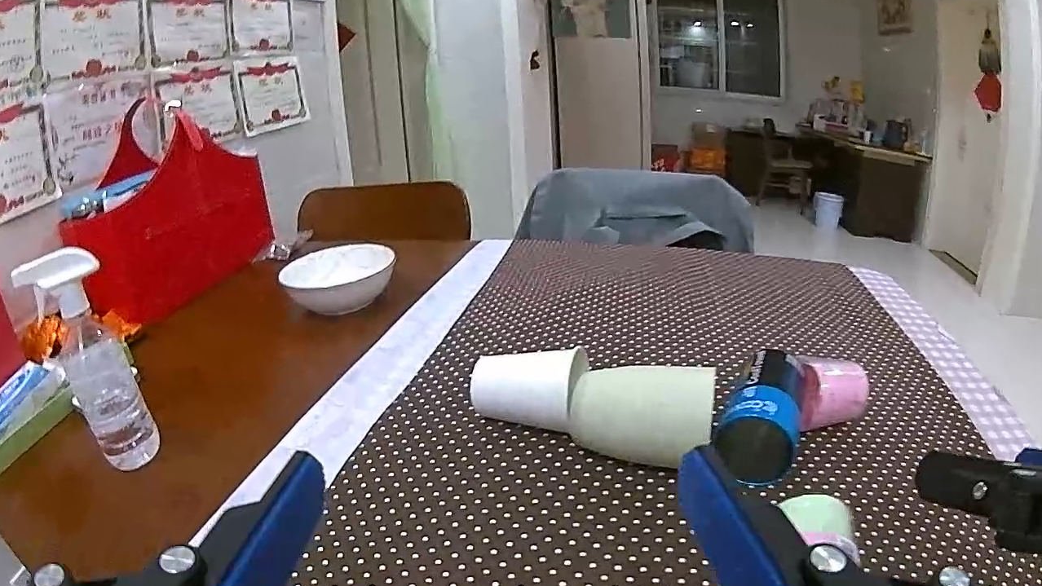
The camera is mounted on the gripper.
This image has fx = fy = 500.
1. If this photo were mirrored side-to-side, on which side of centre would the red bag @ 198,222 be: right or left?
right
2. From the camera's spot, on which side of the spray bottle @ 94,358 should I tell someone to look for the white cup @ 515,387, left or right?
right
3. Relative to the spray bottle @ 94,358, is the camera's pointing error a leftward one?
no
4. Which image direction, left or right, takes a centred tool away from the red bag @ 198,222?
right
